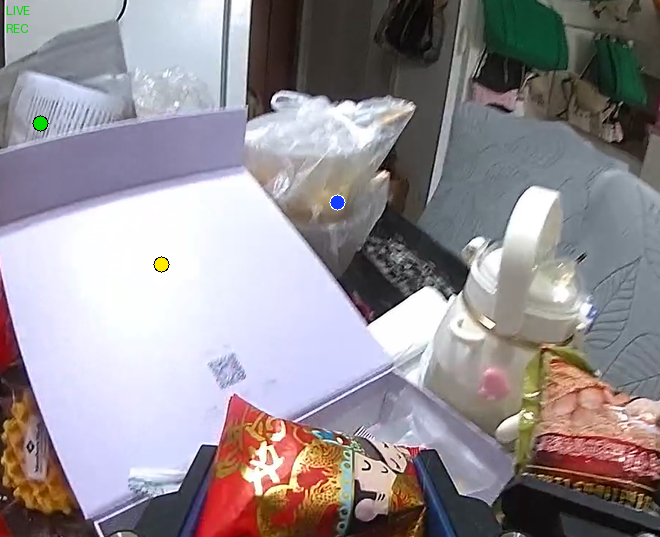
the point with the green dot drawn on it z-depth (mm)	360
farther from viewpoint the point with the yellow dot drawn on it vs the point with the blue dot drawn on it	point with the blue dot drawn on it
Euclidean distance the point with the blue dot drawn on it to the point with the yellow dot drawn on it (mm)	206
